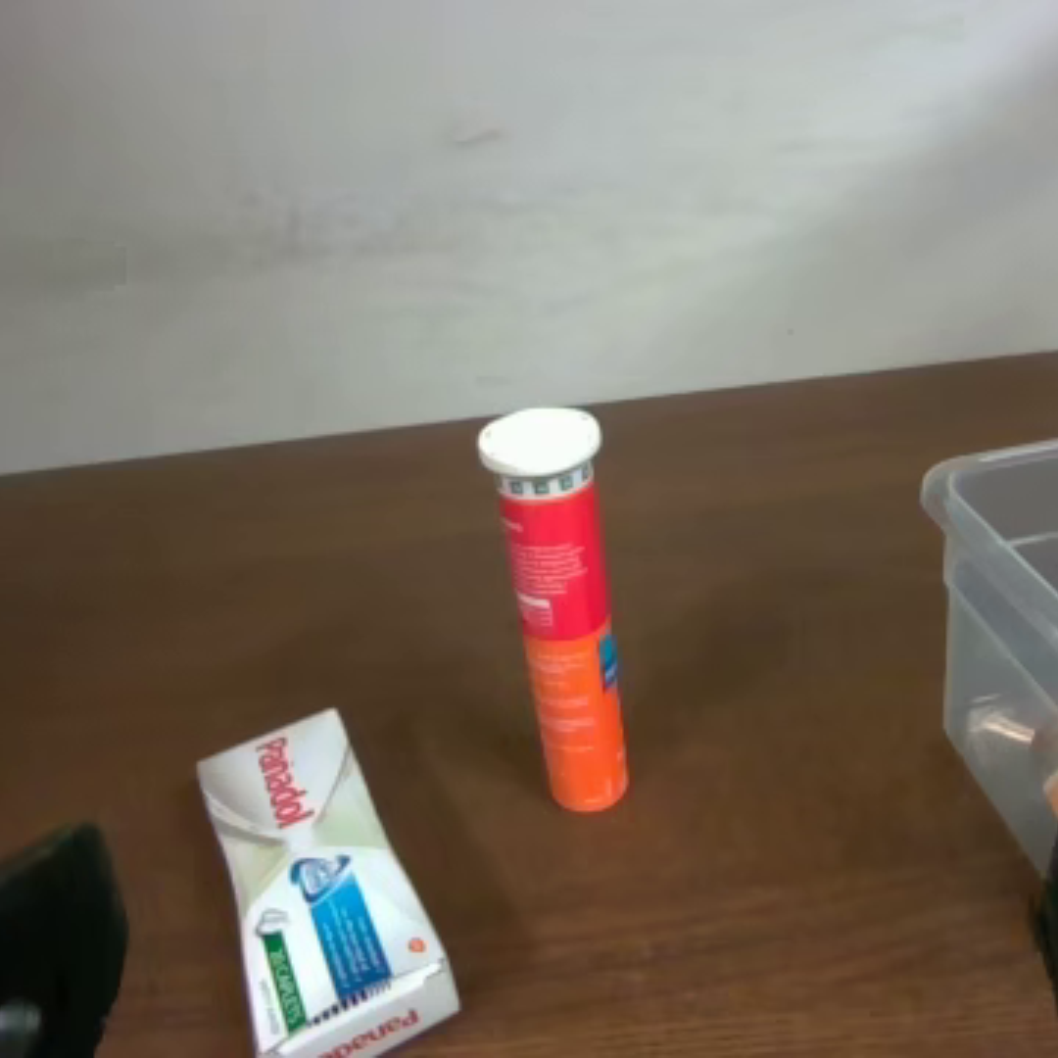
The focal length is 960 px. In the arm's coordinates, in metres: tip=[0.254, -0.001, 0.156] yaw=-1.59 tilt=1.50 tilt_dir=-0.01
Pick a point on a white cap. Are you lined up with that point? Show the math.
White cap: at (539, 442)
Going straight down, the gripper lands: below the image
Offset right in the image: about -0.017 m
Offset up in the image: about 0.178 m
Image right, in the arm's axes = (cos(yaw), sin(yaw)) = (cos(-1.59), sin(-1.59)) = (-0.019, -1.000)
Image up, in the arm's axes = (-sin(yaw), cos(yaw)) = (1.000, -0.019)
Move = offset right * image right + offset up * image up = -0.017 * (-0.019, -1.000) + 0.178 * (1.000, -0.019) = (0.178, 0.014) m
New position = tip + move = (0.254, -0.001) + (0.178, 0.014) = (0.432, 0.013) m
Length of the move = sqrt(0.178^2 + 0.014^2) = 0.179 m
Lined up (within 0.02 m)? 0.179 >= 0.02, so no
